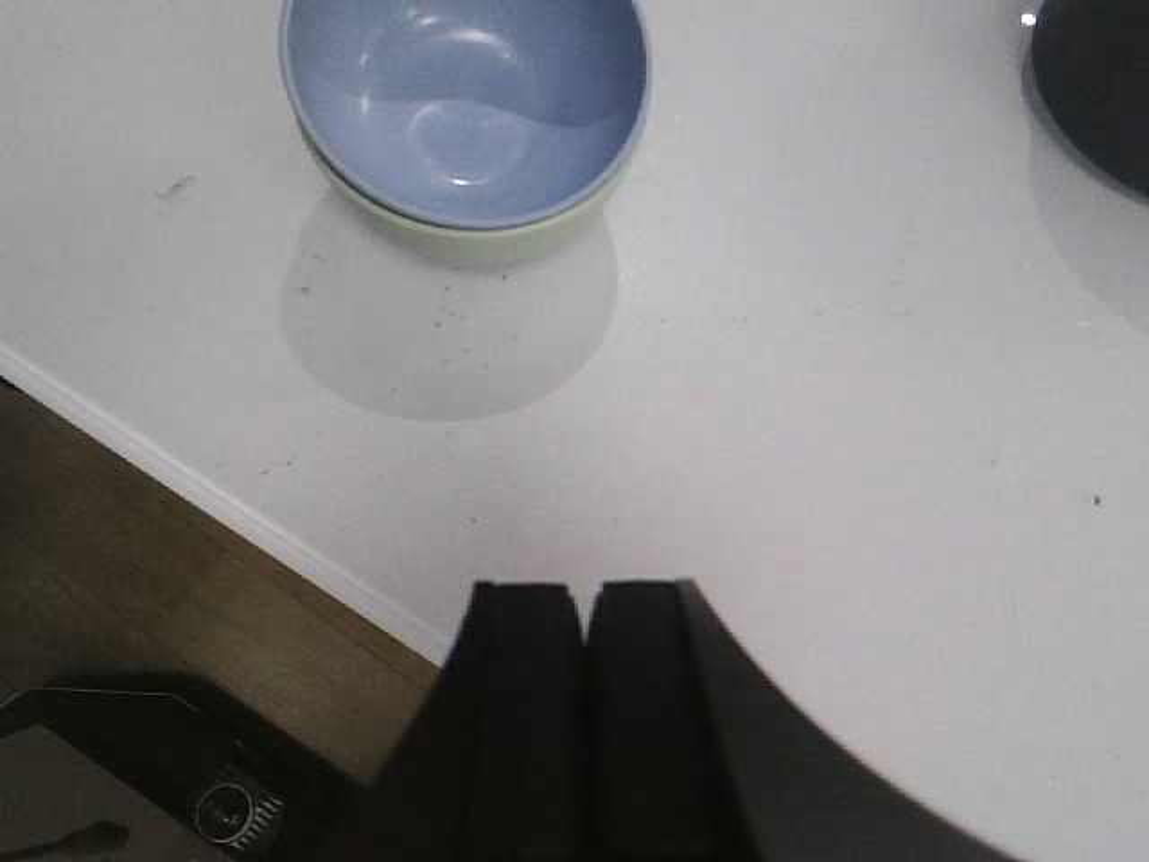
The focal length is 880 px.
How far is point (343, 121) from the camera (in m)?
0.351
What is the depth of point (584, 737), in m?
0.091
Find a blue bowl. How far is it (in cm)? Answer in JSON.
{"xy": [473, 115], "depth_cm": 38.3}
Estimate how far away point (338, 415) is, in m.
0.346
